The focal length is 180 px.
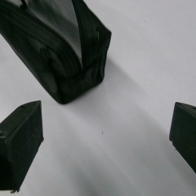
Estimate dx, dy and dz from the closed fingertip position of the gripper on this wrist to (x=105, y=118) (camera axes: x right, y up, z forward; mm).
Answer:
(4, -12, 54)

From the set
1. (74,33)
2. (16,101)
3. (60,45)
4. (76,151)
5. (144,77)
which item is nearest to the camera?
(60,45)

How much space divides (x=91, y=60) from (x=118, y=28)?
0.12 meters

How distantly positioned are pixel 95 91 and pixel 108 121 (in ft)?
0.12

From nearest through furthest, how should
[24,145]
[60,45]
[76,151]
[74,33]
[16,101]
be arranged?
[24,145]
[60,45]
[76,151]
[16,101]
[74,33]

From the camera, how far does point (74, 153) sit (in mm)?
148

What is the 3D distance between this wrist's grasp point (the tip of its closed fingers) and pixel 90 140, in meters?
0.05

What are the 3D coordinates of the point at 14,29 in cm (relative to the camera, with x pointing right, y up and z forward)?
(-6.3, 5.2, 13.1)

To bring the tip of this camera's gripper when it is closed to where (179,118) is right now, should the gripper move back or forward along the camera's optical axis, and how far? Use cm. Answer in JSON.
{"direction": "back", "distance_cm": 2.1}

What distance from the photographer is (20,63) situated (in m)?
0.20

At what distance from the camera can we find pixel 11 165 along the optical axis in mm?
65

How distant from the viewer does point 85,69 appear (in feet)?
0.48

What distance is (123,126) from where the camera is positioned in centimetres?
16.3

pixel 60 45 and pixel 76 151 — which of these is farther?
pixel 76 151

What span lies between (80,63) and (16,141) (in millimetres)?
85

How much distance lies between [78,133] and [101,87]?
5.5 cm

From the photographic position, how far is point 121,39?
232mm

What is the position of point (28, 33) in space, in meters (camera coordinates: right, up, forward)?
(-0.051, 0.047, 0.126)

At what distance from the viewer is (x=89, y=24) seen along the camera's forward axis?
0.442 feet

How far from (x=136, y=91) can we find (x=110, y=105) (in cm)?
3.2

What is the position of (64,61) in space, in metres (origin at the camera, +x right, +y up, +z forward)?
(-0.024, 0.026, 0.128)

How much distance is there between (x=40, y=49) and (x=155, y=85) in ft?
0.40

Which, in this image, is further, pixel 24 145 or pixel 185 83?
pixel 185 83

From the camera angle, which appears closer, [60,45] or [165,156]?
[60,45]

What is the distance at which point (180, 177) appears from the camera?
14.0cm

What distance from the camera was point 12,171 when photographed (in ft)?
0.21

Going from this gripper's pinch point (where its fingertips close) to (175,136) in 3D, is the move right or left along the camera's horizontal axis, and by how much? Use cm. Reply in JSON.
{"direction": "right", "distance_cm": 3.8}
